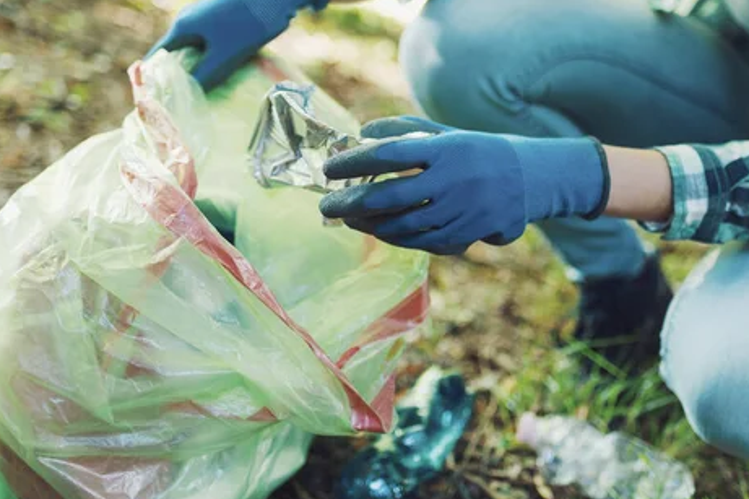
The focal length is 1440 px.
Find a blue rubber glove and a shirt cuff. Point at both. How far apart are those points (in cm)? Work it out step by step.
Blue rubber glove: pixel (463, 186), depth ≈ 102.6 cm
Shirt cuff: pixel (694, 195), depth ≈ 112.6 cm
Difference in the image plane ≈ 18.4 cm
Depth difference = 112.6 - 102.6 = 10.0 cm
Straight-line distance = √(difference in the image plane² + depth difference²) = √(18.4² + 10.0²) = 20.9 cm
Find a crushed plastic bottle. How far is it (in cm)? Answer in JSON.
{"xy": [606, 465], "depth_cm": 131.4}
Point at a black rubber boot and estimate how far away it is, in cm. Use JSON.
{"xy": [626, 316], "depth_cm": 146.4}
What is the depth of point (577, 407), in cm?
139.6
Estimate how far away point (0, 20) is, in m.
1.699
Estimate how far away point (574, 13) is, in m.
1.351
